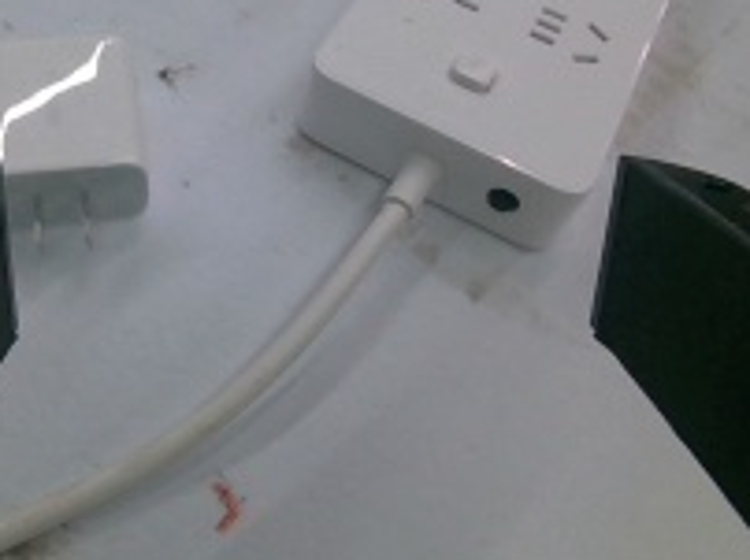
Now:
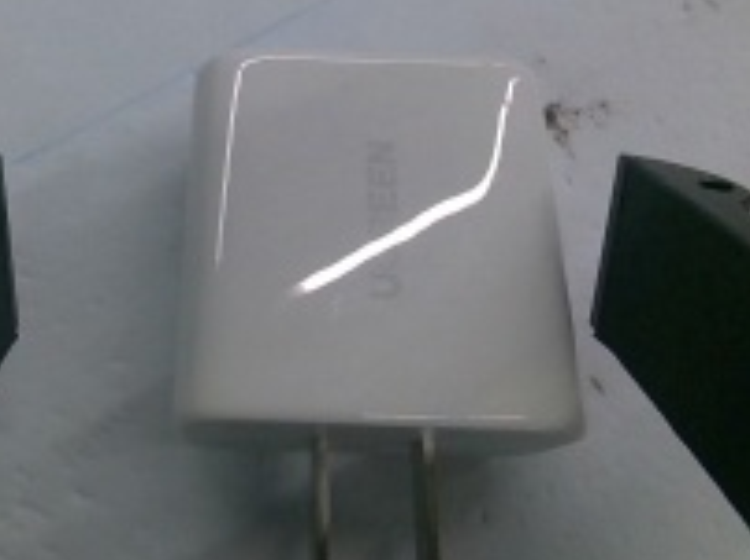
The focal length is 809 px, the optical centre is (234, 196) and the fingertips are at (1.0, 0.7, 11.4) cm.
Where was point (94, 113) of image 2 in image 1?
out of view
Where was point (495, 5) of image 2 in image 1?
[137, 28]
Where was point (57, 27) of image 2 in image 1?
out of view
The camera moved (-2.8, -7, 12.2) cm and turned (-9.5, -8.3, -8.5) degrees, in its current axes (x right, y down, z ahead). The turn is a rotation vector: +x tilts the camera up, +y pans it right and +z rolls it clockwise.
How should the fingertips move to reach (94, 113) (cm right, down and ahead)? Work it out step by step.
Match in image 1: out of view, so can't triangulate
Estimated depth: about 13.3 cm
Right of the camera = (x - centre x) * depth / focal length = (94 - 234) * 13.3 / 809 = -2.3 cm
Down from the camera = (y - centre y) * depth / focal length = (113 - 196) * 13.3 / 809 = -1.4 cm
Offset = (right, down, depth) - fingertips = (-2.3, -1.4, 13.3) - (1.0, 0.7, 11.4) = (-3.3, -2.1, 1.9) cm
Between the fingers? no
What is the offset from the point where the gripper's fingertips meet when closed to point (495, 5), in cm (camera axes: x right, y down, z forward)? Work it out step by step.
Match in image 1: (137, 28)
Lens distortion: small
With the camera's turn undone = (137, 28) rotated by (9.5, 8.3, 8.5) degrees = (290, -121)
Parallax in x = 290 - 495 = -205 px
Pixels from centre = 290 - 234 = 56 px
Depth = (focal length * move right - pixels from centre * move ahead) / parallax = (809 * (-2.8) - 56 * 12.2) / (-205) = (-2265.2 - 683.2) / (-205) = -2948.4 / (-205) = 14.4 cm
Right of the camera = (x - centre x) * depth / focal length = (495 - 234) * 14.4 / 809 = 4.6 cm
Down from the camera = (y - centre y) * depth / focal length = (5 - 196) * 14.4 / 809 = -3.4 cm
Offset = (right, down, depth) - fingertips = (4.6, -3.4, 14.4) - (1.0, 0.7, 11.4) = (3.6, -4.1, 3.0) cm
Between the fingers? no
